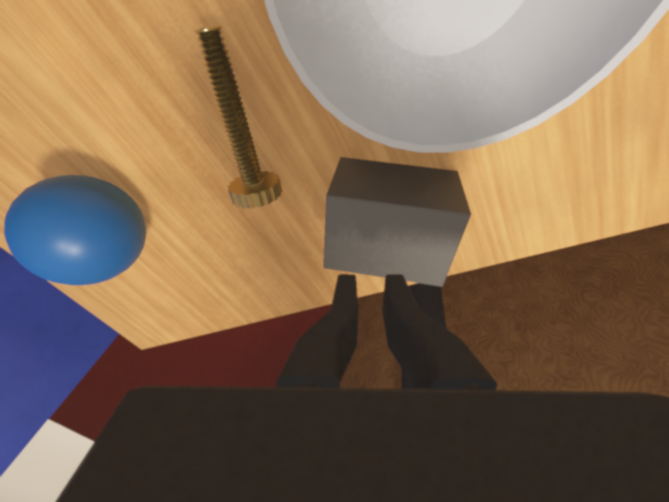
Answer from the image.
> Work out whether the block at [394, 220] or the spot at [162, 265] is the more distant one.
The spot at [162, 265] lies farther out.
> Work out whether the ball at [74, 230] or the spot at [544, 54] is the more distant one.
The ball at [74, 230] lies farther out.
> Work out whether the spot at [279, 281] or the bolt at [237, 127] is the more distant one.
The spot at [279, 281] lies farther out.
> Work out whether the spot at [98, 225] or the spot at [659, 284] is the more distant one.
The spot at [659, 284] lies farther out.
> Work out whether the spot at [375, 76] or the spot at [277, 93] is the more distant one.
The spot at [277, 93] lies farther out.
